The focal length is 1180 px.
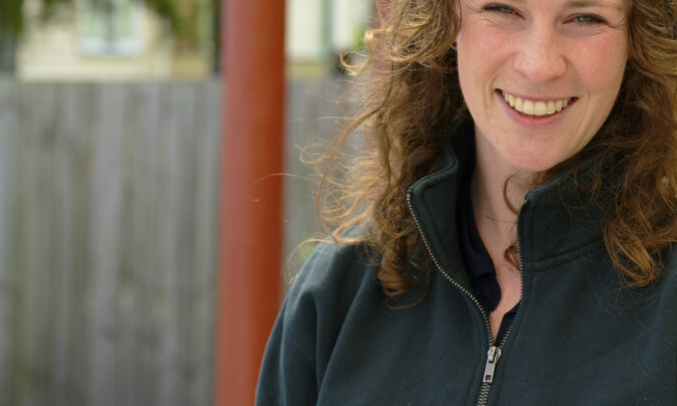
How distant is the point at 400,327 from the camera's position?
1.73m

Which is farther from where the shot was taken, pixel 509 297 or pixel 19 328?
pixel 19 328

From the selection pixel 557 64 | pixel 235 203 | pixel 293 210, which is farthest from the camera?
pixel 293 210

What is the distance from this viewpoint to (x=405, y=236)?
1.80m

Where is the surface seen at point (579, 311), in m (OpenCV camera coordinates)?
(0.33, 0.15, 1.59)

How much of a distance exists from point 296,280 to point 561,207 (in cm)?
47

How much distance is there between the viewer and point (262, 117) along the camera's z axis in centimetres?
478

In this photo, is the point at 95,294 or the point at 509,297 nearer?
the point at 509,297

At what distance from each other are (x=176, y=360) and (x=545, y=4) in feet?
18.1

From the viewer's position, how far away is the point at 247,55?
15.6ft

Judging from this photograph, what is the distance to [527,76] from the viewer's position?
5.15 ft

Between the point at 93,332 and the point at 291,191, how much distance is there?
4.74ft

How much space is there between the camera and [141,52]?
18.2m

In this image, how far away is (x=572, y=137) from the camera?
1623mm

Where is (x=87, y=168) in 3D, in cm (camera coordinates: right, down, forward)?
(-143, -20, 681)

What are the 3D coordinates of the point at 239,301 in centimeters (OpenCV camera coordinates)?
(-40, 39, 480)

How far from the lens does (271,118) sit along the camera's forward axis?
4799 millimetres

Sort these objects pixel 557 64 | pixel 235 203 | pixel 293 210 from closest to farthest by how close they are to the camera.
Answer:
pixel 557 64 → pixel 235 203 → pixel 293 210

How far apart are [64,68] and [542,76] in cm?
1593

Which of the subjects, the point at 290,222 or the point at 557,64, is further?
the point at 290,222

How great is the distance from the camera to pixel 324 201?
2210 mm

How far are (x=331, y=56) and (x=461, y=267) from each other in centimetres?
962

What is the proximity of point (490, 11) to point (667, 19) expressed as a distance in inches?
9.7
